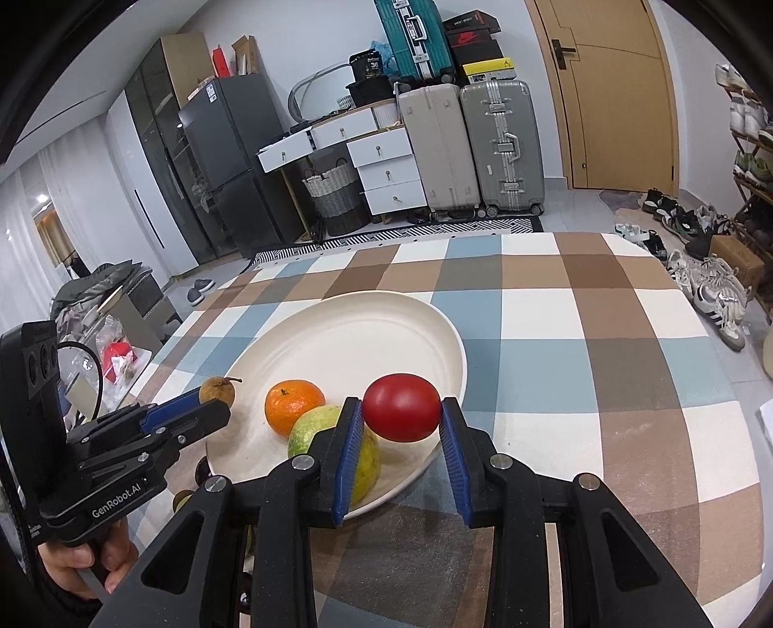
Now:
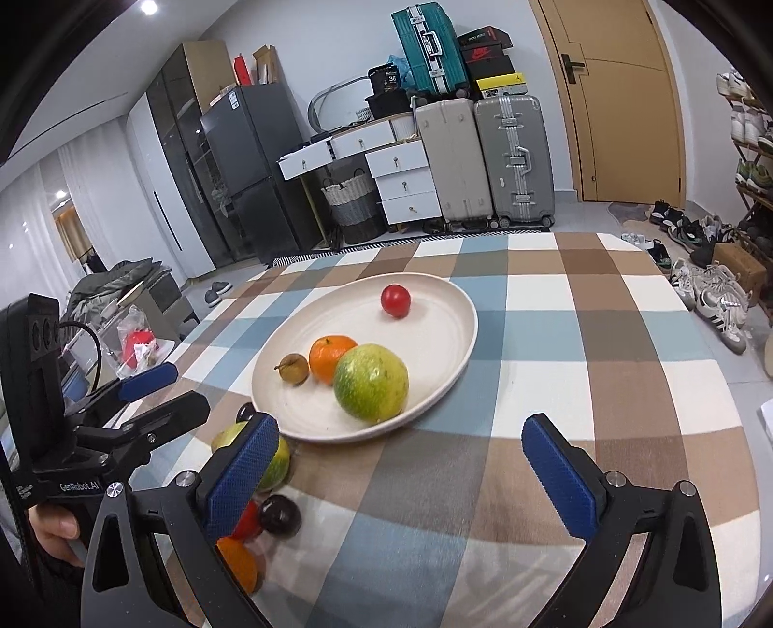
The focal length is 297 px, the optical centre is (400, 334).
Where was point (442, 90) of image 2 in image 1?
[427, 75]
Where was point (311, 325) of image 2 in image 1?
[274, 355]
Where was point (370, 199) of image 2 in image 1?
[353, 189]
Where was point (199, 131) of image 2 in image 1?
[179, 126]
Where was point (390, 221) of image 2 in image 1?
[373, 212]
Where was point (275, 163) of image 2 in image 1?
[254, 155]
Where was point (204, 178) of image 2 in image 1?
[184, 173]
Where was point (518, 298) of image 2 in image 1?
[515, 322]
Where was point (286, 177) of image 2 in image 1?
[266, 169]
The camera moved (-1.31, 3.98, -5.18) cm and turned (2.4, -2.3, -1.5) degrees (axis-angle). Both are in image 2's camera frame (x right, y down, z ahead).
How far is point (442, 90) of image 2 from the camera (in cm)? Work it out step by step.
Match in image 1: (427, 75)
Lens distortion: too large to triangulate
Estimated depth ≈ 150.1 cm
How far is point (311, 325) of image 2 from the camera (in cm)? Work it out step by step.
Match in image 1: (274, 355)
Lens distortion: too large to triangulate
Estimated depth ≈ 33.4 cm
